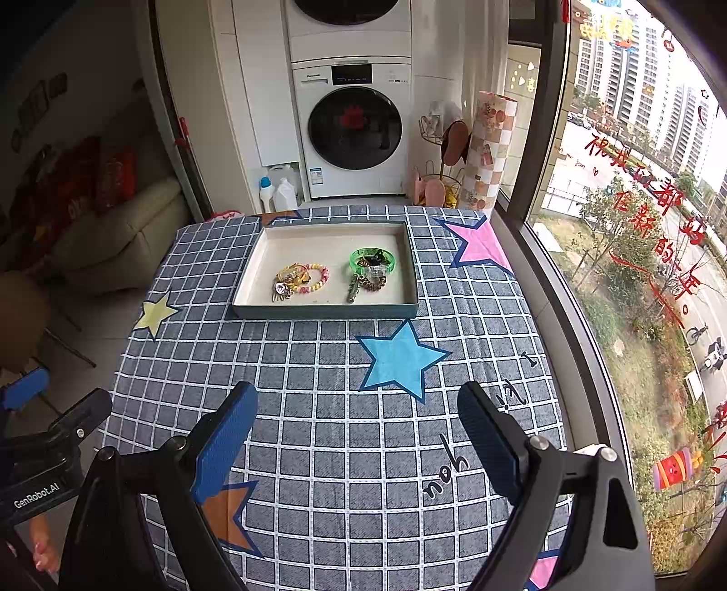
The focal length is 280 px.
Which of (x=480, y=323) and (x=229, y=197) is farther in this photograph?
(x=229, y=197)

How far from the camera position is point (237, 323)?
16.98 inches

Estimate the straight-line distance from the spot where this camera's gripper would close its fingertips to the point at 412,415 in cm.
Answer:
23.6

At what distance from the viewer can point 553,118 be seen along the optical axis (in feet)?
2.331

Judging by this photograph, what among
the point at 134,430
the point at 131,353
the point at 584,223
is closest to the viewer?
the point at 134,430

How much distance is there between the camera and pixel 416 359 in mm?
380

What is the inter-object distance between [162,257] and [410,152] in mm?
1420

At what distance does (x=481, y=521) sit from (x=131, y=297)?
5.853 feet

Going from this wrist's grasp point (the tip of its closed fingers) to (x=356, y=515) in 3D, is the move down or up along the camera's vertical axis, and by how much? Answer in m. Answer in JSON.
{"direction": "down", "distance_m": 0.199}

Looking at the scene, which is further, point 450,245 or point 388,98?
point 388,98

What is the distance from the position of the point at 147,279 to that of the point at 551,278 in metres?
1.849

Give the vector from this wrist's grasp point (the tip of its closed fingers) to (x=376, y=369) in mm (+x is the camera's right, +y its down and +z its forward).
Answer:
(27, 44, 245)

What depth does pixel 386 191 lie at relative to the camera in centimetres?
156.9

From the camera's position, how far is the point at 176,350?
40.3 cm

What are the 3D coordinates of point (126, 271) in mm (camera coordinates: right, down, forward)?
(-1121, -192, 1019)

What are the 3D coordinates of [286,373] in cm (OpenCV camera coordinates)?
(-9.7, 8.8, 37.5)

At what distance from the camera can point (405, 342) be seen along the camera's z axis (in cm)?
39.7

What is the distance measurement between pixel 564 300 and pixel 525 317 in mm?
712

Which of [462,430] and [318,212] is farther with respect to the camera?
[318,212]

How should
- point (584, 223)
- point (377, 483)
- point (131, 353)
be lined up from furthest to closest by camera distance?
point (584, 223) > point (131, 353) > point (377, 483)

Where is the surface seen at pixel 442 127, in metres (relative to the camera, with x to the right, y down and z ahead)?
(0.420, -0.889, 1.101)

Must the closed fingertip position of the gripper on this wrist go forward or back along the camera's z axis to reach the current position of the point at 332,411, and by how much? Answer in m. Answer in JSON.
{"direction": "forward", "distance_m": 0.212}

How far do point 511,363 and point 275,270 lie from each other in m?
0.429

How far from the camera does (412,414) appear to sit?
33.3 cm

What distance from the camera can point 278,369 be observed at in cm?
38.0

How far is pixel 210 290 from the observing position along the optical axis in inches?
18.94

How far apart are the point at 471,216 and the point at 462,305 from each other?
276 mm
